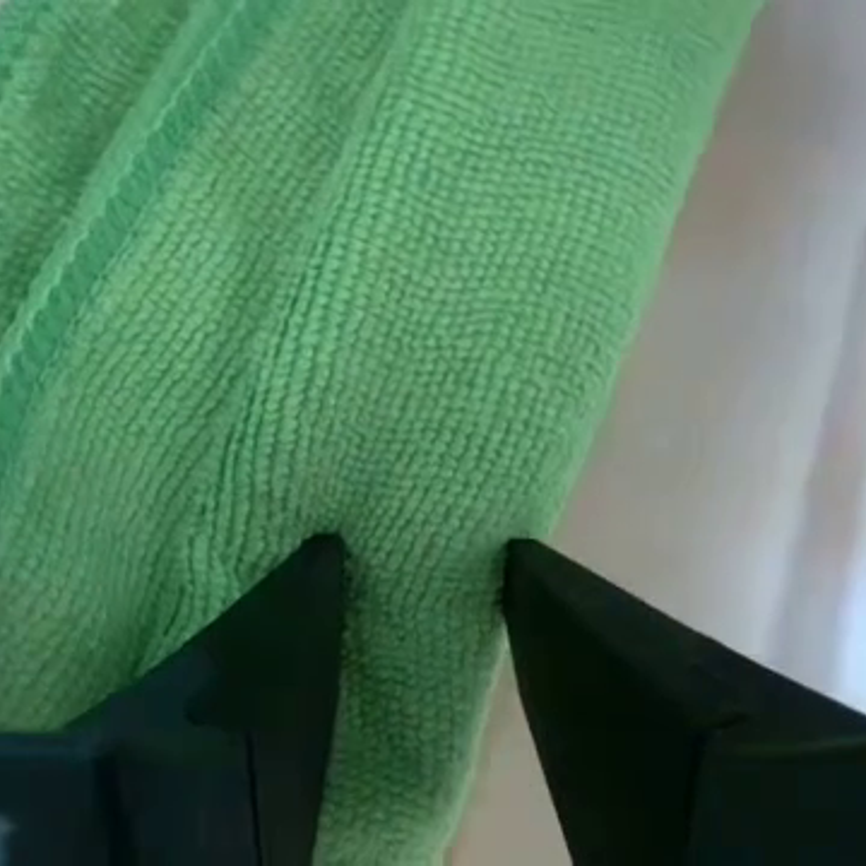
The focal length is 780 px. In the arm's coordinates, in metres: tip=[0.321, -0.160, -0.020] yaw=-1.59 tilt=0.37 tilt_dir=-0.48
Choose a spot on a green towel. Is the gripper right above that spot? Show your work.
Green towel: pixel (222, 323)
Where the gripper would land: (415, 577)
Offset right in the picture: about -0.027 m
Offset up in the picture: about 0.035 m
Picture right, in the arm's axes = (cos(yaw), sin(yaw)) = (cos(-1.59), sin(-1.59)) = (-0.019, -1.000)
Picture up, in the arm's axes = (-sin(yaw), cos(yaw)) = (1.000, -0.019)
Move = offset right * picture right + offset up * picture up = -0.027 * (-0.019, -1.000) + 0.035 * (1.000, -0.019) = (0.036, 0.026) m
New position = tip + move = (0.321, -0.160) + (0.036, 0.026) = (0.357, -0.134) m
Distance to move = sqrt(0.036^2 + 0.026^2) = 0.044 m
Lined up (within 0.02 m)? 0.044 >= 0.02, so no
